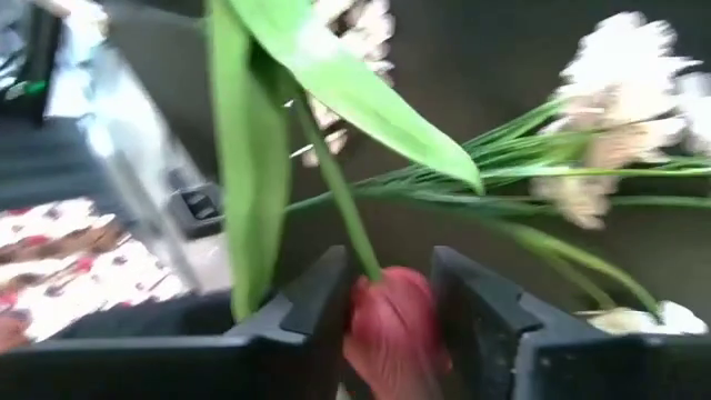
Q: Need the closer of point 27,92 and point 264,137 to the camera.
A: point 264,137
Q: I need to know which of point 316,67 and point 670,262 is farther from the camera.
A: point 670,262
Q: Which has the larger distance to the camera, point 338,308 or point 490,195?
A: point 490,195
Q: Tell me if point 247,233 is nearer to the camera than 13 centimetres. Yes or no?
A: yes
